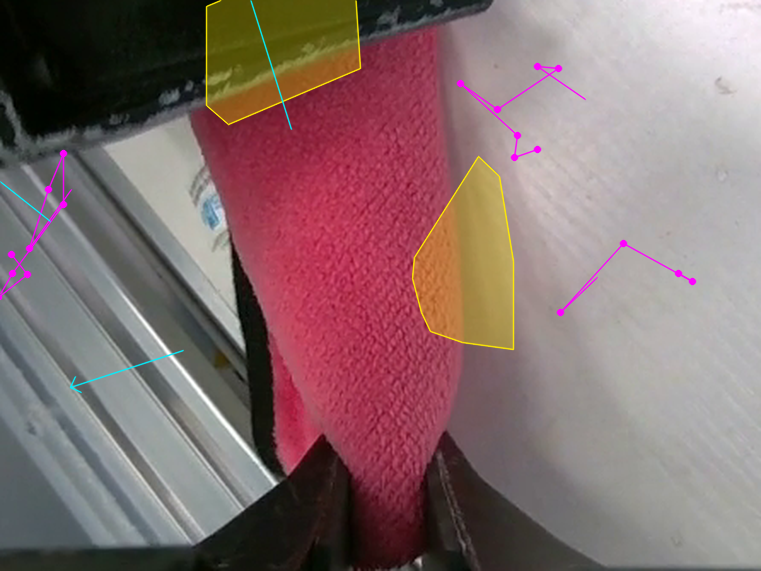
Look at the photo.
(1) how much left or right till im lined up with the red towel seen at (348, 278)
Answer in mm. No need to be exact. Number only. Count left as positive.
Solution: +7
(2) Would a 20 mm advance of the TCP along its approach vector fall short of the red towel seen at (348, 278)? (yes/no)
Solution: No
